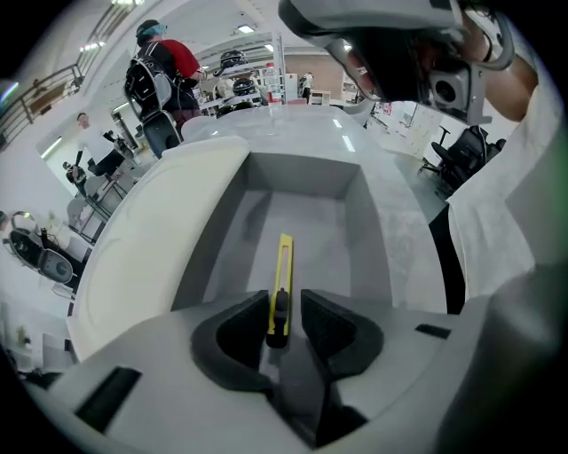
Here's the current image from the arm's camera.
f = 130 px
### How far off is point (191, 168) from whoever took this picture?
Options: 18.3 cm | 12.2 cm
12.2 cm

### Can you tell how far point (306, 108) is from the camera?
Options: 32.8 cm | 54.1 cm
54.1 cm

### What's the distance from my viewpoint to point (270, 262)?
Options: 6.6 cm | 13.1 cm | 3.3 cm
13.1 cm

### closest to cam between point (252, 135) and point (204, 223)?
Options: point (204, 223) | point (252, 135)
point (204, 223)

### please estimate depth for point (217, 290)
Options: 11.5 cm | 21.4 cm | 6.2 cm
11.5 cm

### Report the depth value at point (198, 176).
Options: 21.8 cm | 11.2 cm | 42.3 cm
11.2 cm

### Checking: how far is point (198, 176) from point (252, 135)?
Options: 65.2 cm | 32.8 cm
32.8 cm

